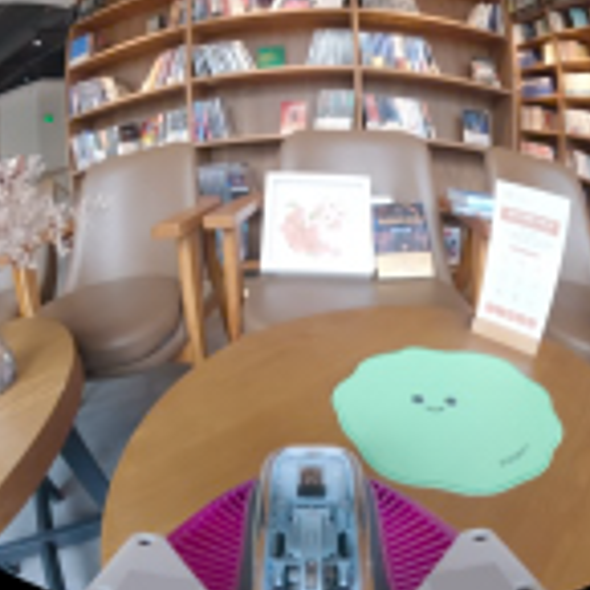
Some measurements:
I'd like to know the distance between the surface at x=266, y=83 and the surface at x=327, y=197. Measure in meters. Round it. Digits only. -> 1.34
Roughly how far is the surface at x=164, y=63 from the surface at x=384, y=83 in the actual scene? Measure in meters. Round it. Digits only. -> 1.26
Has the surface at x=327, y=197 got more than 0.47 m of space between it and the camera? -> Yes.
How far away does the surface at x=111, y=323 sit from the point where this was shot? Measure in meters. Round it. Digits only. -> 0.77
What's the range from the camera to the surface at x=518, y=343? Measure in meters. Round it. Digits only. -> 0.42
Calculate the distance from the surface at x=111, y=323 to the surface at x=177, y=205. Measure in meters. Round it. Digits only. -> 0.44
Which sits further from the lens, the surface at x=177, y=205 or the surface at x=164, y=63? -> surface at x=164, y=63
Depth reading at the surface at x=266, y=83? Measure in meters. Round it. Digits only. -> 1.83
